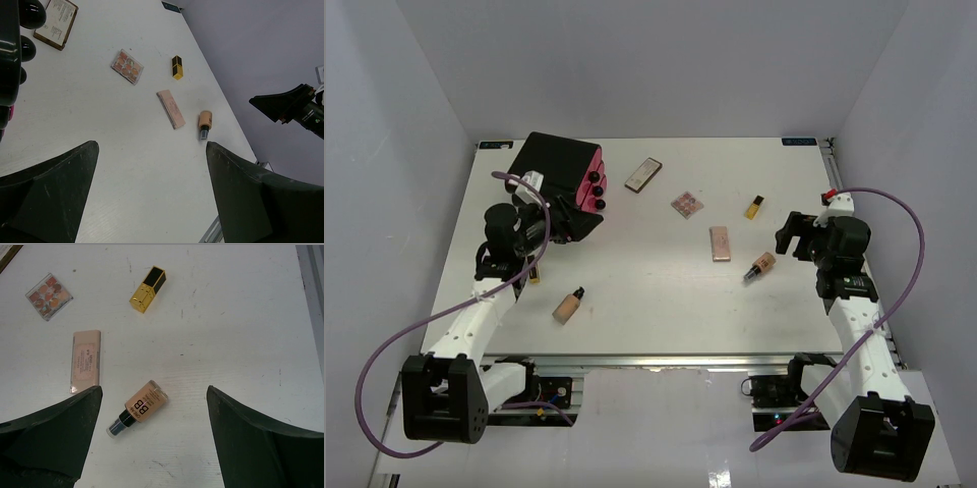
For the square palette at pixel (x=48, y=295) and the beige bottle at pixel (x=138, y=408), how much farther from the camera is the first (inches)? 4
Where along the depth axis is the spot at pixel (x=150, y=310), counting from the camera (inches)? 13
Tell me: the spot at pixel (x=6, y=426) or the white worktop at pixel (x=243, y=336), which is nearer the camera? spot at pixel (x=6, y=426)
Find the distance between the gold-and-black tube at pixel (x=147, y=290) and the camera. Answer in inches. 12
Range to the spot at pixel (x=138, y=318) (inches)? 13
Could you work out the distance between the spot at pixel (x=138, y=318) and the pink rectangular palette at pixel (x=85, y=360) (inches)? 4
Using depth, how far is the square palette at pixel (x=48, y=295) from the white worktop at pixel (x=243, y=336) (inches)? 14
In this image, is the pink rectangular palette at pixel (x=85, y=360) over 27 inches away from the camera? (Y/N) N.
